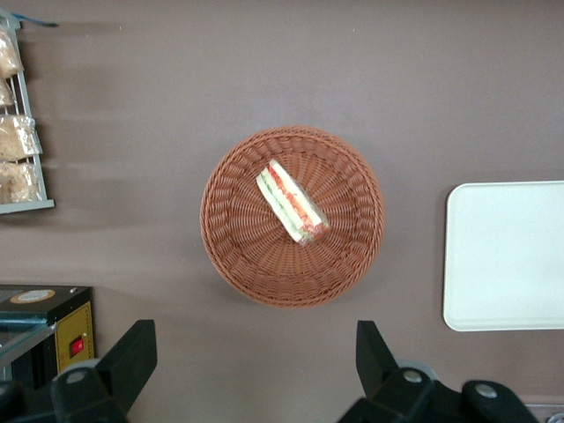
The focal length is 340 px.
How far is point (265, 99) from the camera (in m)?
0.574
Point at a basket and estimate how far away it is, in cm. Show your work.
Position in the image: (231, 255)
Edge pixels: (201, 228), (383, 205)
Apparent span = sqrt((383 - 201)**2 + (228 - 205)**2) = 183 px
Real span ~ 29.0 cm
Depth = focal length * real span / apparent span = 340 * 29.0 / 183 = 53.9 cm
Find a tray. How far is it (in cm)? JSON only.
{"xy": [506, 255], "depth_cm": 59.9}
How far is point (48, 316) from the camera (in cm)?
50.6
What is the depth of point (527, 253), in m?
0.597
